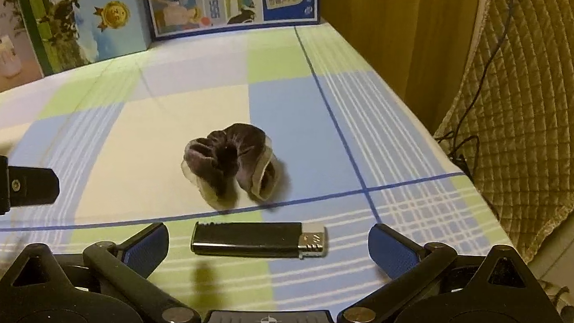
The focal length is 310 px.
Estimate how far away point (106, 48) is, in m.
0.43
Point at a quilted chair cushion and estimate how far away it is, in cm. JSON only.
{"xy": [529, 113], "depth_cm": 44.9}
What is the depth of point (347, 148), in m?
0.25
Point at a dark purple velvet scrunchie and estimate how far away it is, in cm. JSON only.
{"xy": [229, 165], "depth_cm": 20.6}
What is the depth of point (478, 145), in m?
0.60
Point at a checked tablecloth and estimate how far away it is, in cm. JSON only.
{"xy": [195, 113], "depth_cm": 30.4}
